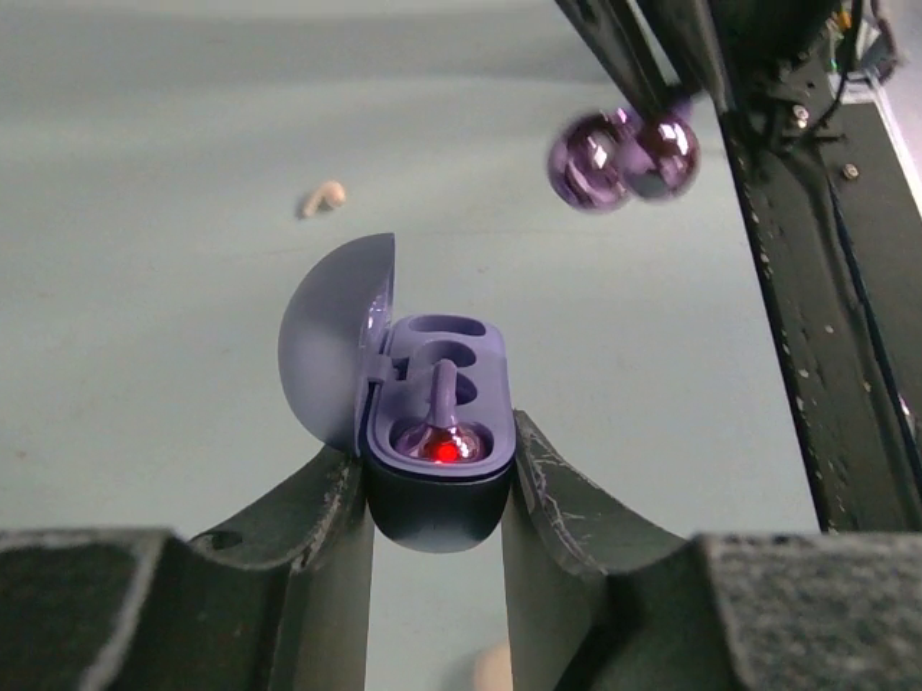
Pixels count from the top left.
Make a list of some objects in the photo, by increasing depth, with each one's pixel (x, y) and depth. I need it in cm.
- metallic purple earbud: [601, 160], 10.8 cm
- small beige object: [330, 195], 42.5 cm

